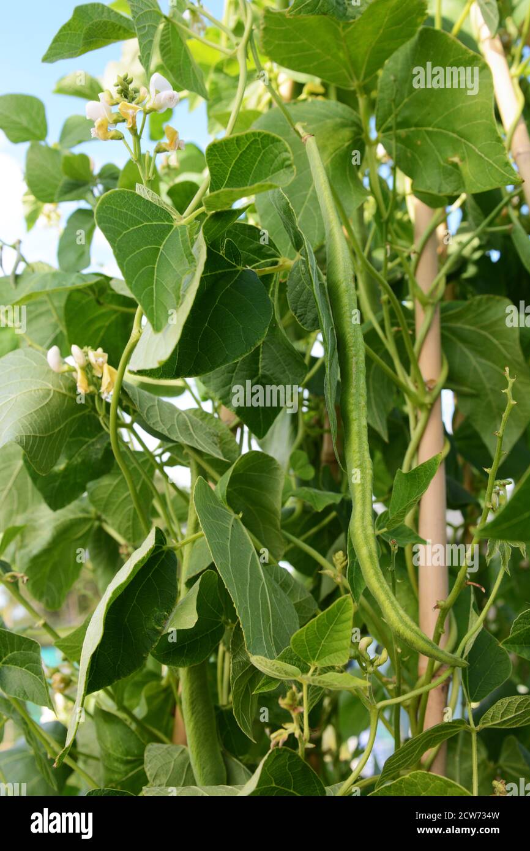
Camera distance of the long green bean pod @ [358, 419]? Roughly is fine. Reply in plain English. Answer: About 483 mm.
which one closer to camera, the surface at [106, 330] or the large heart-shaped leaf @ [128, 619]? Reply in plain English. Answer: The large heart-shaped leaf @ [128, 619] sits closer.
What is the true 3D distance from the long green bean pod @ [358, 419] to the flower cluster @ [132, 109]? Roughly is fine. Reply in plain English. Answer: Estimated: 203 mm.
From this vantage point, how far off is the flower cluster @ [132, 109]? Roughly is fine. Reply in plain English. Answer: It's 547 mm away.
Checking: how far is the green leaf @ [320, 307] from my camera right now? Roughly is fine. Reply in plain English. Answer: 489 mm.
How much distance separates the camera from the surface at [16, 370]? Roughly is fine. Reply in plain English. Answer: 602 mm, roughly.
